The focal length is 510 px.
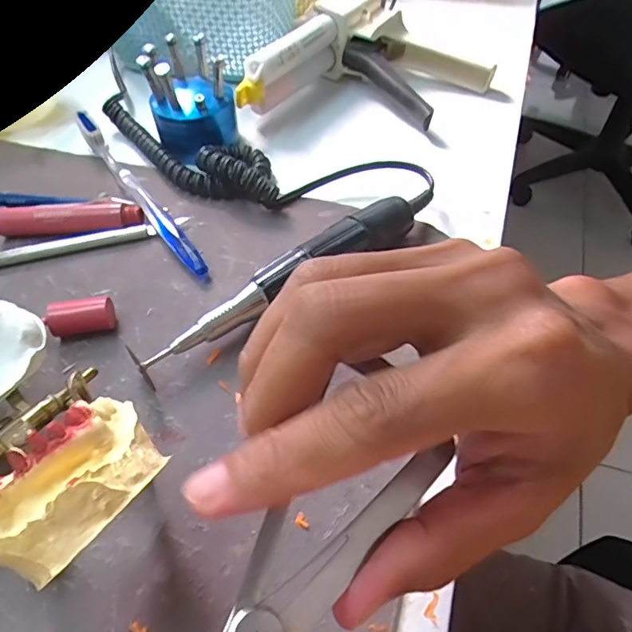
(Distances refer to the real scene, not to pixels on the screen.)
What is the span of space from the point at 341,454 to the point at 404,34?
41.9cm

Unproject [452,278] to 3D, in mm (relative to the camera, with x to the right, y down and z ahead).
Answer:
(34, -9, 127)

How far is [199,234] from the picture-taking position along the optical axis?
1.054ft

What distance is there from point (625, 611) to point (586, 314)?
1.045 ft

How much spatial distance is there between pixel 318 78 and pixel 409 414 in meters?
0.406

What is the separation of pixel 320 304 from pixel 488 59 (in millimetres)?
549

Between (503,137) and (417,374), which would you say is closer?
(417,374)

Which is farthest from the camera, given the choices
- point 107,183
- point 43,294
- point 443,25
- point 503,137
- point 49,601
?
point 443,25

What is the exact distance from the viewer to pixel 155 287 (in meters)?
0.291

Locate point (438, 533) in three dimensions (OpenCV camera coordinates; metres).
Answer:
(0.031, 0.056, 0.131)

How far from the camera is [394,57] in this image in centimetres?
45.2

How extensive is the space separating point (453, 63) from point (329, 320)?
1.297ft

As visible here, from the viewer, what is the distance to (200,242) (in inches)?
12.44

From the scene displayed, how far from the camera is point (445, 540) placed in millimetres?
130

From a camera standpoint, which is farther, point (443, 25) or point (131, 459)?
point (443, 25)

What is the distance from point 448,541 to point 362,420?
4.8cm

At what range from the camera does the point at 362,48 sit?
41.9 centimetres

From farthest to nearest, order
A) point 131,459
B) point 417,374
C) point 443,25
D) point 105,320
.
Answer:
point 443,25 > point 105,320 > point 131,459 > point 417,374

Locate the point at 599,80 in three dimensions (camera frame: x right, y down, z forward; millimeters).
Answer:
(702, -581, 1263)

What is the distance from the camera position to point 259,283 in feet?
0.868

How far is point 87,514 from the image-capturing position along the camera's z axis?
0.141m

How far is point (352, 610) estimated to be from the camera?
4.89 inches

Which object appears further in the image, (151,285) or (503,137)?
(503,137)
